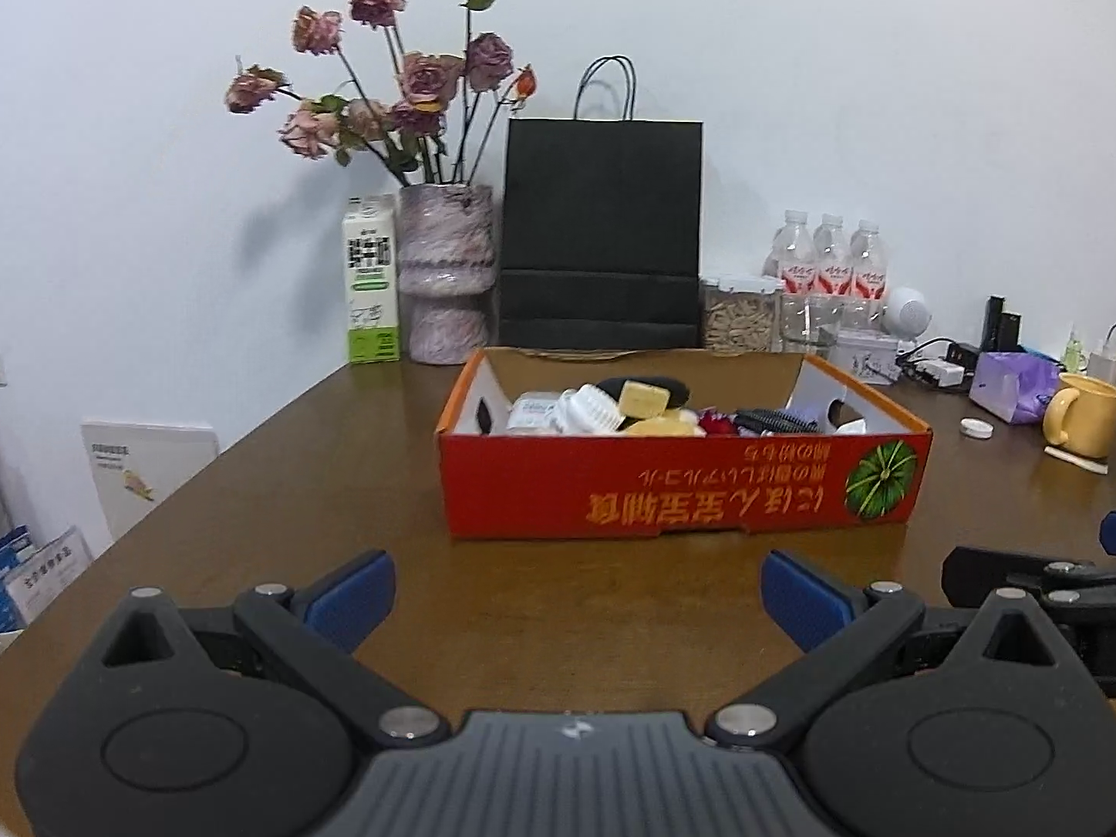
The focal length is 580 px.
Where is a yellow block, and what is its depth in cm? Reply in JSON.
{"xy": [644, 400], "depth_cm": 40.7}
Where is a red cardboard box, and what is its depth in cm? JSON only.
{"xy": [685, 485], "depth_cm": 34.7}
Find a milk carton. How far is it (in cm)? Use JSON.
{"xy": [370, 281], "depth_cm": 75.3}
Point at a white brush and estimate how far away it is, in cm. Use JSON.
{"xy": [588, 408], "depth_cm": 39.6}
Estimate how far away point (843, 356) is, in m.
0.734
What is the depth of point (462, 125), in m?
0.700
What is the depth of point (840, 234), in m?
0.799
